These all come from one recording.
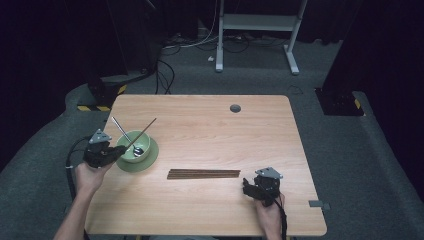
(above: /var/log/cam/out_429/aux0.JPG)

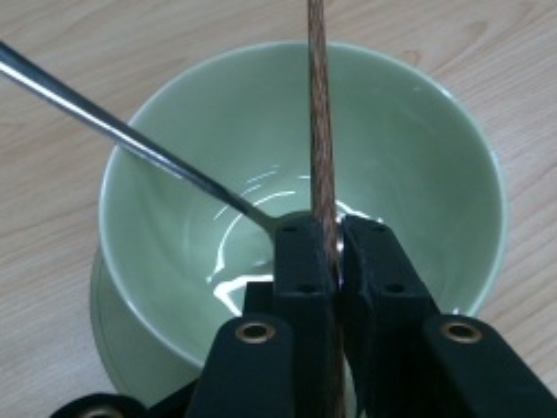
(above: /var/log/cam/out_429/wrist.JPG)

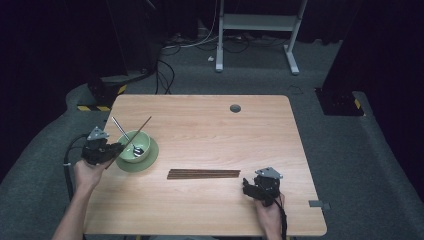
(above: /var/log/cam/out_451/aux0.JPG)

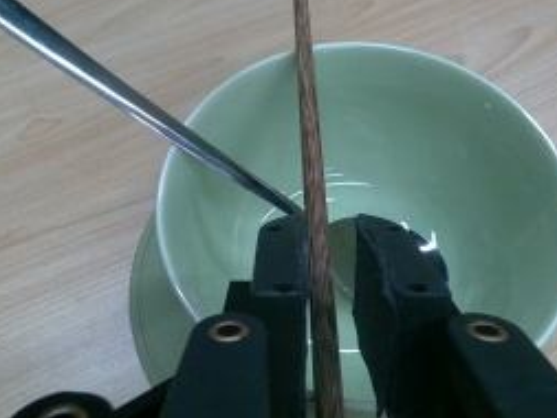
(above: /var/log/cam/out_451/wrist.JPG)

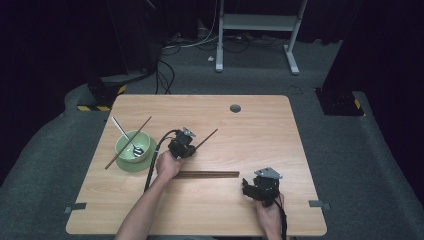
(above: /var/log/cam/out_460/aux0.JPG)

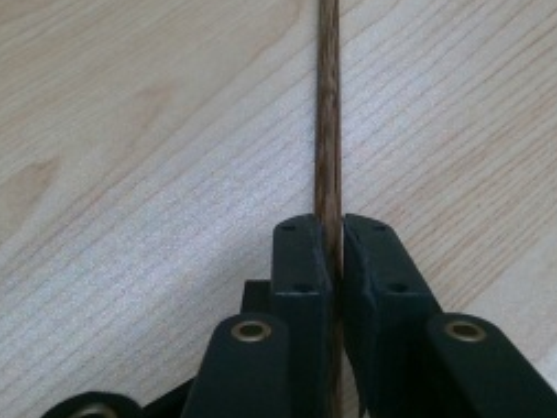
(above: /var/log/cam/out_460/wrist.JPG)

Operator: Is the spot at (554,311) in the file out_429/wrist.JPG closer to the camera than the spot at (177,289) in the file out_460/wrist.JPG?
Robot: No
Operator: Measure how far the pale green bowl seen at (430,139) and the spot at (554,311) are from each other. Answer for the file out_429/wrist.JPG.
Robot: 0.093 metres
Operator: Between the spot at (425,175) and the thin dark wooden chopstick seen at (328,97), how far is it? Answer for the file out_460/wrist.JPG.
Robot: 0.033 metres
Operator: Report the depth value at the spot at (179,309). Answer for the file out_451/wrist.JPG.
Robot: 0.190 metres
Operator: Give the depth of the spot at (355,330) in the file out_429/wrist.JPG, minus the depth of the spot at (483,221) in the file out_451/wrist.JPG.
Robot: -0.083 metres
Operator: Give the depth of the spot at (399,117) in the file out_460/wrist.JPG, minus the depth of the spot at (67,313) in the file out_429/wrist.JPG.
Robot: -0.069 metres
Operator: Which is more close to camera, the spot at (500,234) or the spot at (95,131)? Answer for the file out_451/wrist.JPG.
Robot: The spot at (500,234)
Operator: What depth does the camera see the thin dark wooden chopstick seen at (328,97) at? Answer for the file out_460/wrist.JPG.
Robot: 0.129 metres
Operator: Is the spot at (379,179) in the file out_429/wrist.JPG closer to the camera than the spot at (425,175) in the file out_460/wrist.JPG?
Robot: No
